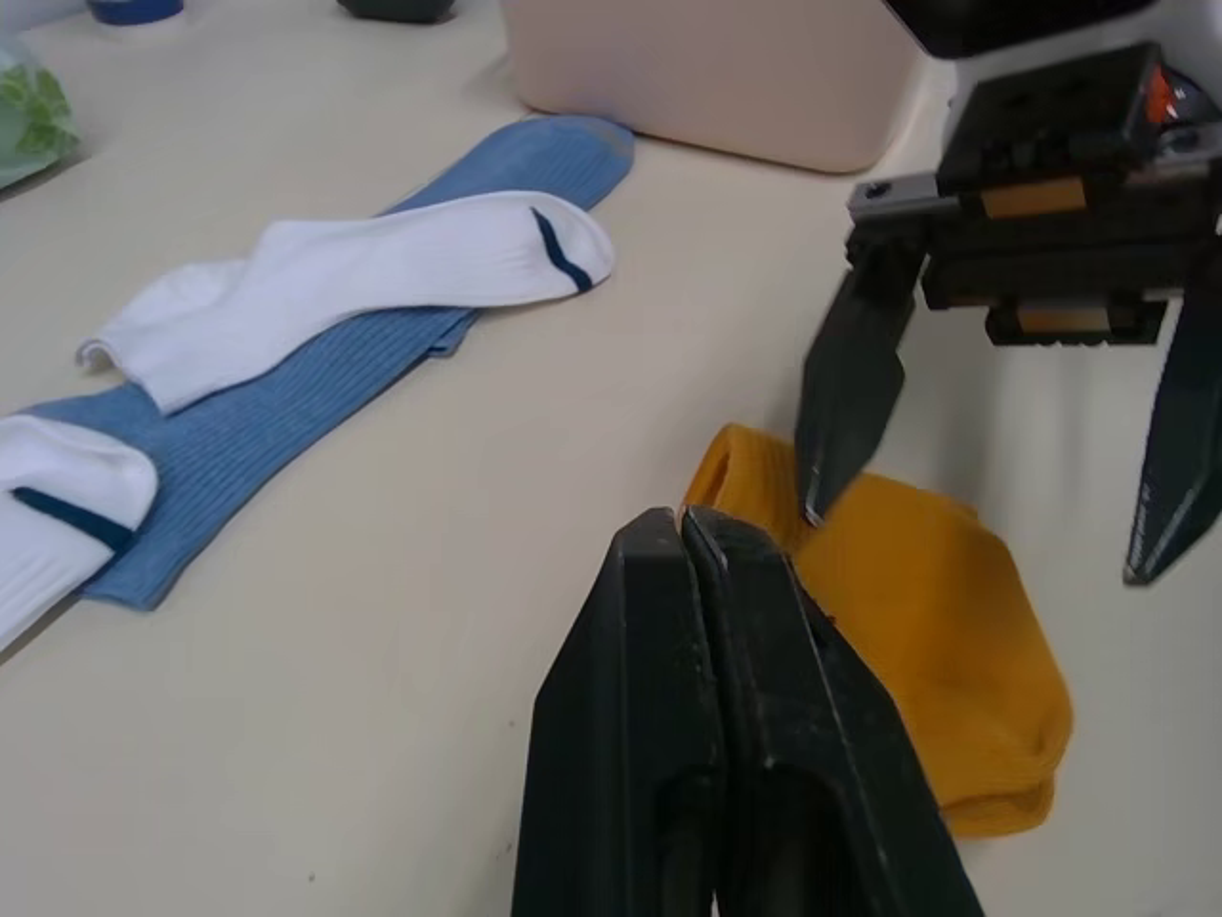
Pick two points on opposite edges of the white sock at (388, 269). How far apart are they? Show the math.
Actual size: about 21.0 cm
Opposite edges: (79, 360), (583, 212)
Size in pixels = sqrt((583 - 79)^2 + (360 - 212)^2) = 525 px
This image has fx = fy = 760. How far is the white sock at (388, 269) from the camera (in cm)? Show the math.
Depth = focal length * actual size / size in pixels = 760 * 21.0 / 525 = 30.4 cm
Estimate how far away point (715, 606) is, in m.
0.071
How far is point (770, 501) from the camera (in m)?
0.195
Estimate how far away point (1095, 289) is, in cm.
16.0
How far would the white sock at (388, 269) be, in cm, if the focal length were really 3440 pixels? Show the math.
Depth = focal length * actual size / size in pixels = 3440 * 21.0 / 525 = 137.6 cm
